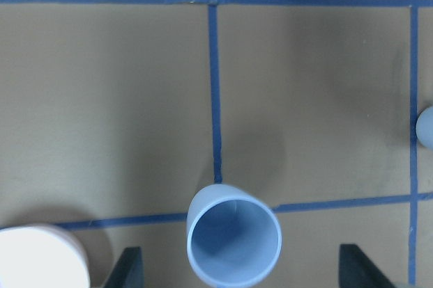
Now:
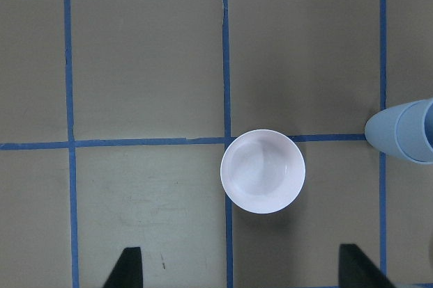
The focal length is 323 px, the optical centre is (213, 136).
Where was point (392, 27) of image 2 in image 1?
[226, 65]
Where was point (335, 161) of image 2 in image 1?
[153, 254]
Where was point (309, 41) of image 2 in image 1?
[108, 86]
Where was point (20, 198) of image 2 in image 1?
out of view
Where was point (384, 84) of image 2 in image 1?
[218, 145]
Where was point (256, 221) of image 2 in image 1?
out of view
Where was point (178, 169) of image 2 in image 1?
out of view
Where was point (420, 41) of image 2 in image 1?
[266, 84]
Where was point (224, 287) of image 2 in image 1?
out of view
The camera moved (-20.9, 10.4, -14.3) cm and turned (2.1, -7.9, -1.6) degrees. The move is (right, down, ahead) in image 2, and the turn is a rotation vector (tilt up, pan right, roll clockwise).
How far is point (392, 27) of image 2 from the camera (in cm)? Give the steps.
In image 1: (226, 65)
Lens distortion: small
Without the rotation = (226, 65) rotated by (-2.1, 7.9, 1.6) degrees = (273, 77)
Disparity in x = 273 - 392 = -119 px
Pixels from centre = 273 - 213 = 60 px
Depth = (focal length * move right - pixels from centre * move ahead) / disparity = (323 * (-20.9) - 60 * (-14.3)) / (-119) = (-6750.7 - (-858)) / (-119) = -5892.7 / (-119) = 49.5 cm
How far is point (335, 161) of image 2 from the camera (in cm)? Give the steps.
In image 1: (153, 254)
Lens distortion: small
Without the rotation = (153, 254) rotated by (-2.1, 7.9, 1.6) degrees = (194, 264)
Disparity in x = 194 - 335 = -141 px
Pixels from centre = 194 - 213 = -19 px
Depth = (focal length * move right - pixels from centre * move ahead) / disparity = (323 * (-20.9) - (-19) * (-14.3)) / (-141) = (-6750.7 - 271.7) / (-141) = -7022.4 / (-141) = 49.8 cm
